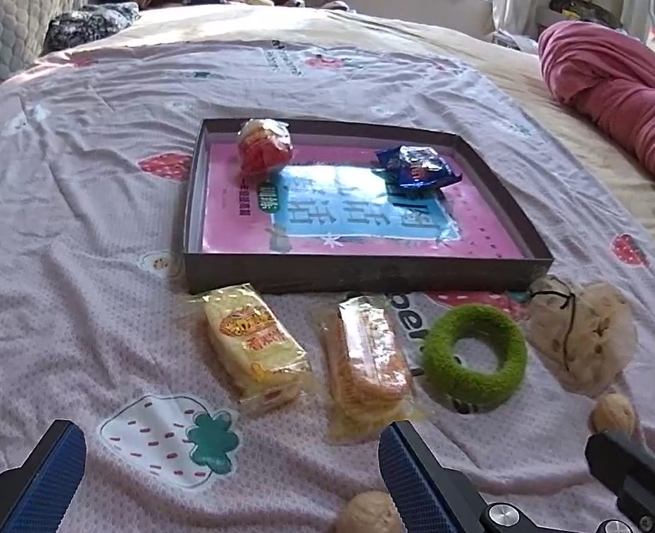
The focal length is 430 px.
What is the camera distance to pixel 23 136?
1.436 ft

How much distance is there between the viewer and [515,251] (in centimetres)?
38.4

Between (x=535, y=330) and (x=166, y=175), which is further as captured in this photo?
(x=166, y=175)

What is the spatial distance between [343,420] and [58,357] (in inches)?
6.90

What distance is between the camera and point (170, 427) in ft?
0.680

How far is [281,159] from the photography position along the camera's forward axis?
38.3cm

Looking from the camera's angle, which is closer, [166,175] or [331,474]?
[331,474]

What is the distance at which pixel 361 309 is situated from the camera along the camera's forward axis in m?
0.275

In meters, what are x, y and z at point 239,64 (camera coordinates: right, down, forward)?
(-0.137, -0.352, 0.687)

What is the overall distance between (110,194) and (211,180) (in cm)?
9.7

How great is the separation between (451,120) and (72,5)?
4.154ft

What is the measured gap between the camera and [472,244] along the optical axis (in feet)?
1.255

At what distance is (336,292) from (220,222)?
115 mm

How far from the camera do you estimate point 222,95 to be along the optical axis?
557 millimetres

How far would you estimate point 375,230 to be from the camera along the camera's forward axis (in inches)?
14.74

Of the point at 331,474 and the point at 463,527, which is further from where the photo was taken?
the point at 331,474

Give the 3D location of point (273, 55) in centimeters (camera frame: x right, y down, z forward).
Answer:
(-8.6, -40.9, 76.9)

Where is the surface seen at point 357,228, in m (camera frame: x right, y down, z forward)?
(0.026, -0.032, 0.371)

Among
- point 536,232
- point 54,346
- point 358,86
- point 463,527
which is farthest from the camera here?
point 358,86

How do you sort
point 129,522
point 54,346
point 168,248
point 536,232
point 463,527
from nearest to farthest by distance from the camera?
point 463,527
point 129,522
point 54,346
point 168,248
point 536,232

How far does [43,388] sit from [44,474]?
16.8cm

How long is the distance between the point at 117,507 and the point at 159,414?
59mm

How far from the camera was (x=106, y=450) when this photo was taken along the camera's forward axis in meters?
0.187
